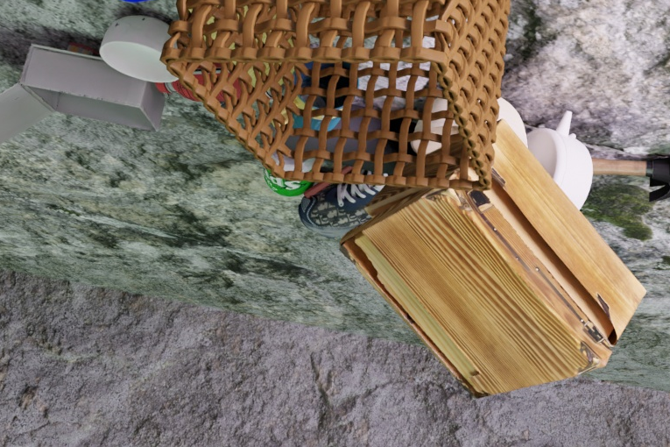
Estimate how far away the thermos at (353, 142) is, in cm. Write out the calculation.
Edge pixels: (286, 145), (415, 149)
Actual size across the view ≈ 18.1 cm
Apparent size = √((415 − 286)² + (149 − 145)²) = 129 px
Focal length ≈ 800 px
Depth = focal length × actual size / apparent size = 800 × 18.1 / 129 = 112.2 cm
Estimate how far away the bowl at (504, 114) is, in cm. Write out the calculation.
Edge pixels: (411, 142), (526, 131)
Actual size across the view ≈ 14.9 cm
Apparent size = √((526 − 411)² + (142 − 131)²) = 116 px
Depth = focal length × actual size / apparent size = 800 × 14.9 / 116 = 102.8 cm
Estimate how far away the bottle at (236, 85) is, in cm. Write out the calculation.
Edge pixels: (154, 83), (271, 98)
Actual size across the view ≈ 15.4 cm
Apparent size = √((271 − 154)² + (98 − 83)²) = 118 px
Depth = focal length × actual size / apparent size = 800 × 15.4 / 118 = 104.4 cm
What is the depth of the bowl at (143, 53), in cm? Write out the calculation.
Edge pixels: (108, 28), (177, 78)
Actual size across the view ≈ 10.7 cm
Apparent size = √((177 − 108)² + (78 − 28)²) = 85 px
Depth = focal length × actual size / apparent size = 800 × 10.7 / 85 = 100.7 cm
